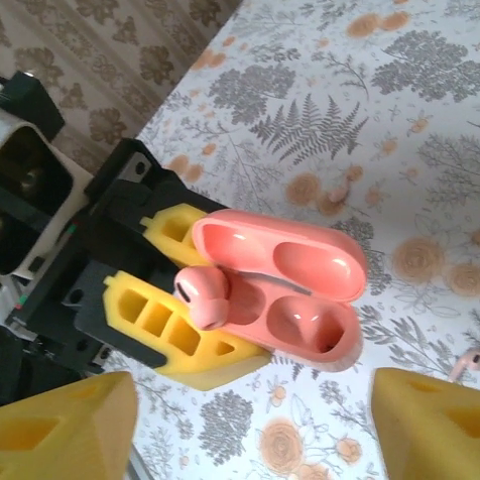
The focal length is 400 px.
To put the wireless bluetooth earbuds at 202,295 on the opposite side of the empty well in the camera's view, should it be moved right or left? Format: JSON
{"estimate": "right"}
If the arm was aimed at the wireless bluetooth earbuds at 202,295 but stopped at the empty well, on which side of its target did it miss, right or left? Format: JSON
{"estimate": "right"}
